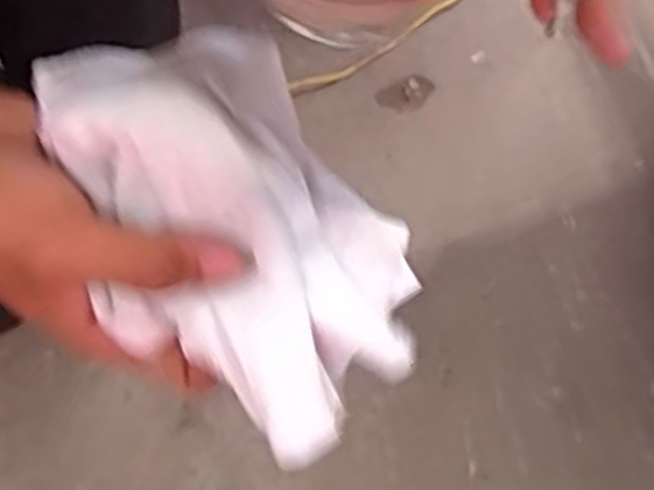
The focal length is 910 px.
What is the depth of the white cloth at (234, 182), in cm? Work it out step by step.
Opposite edges: (46, 56), (332, 448)
Physical span ~ 16.8 cm
Apparent span = sqrt((332 - 46)**2 + (448 - 56)**2) = 485 px
Distance from the camera = focal length * physical span / apparent span = 910 * 16.8 / 485 = 31.5 cm
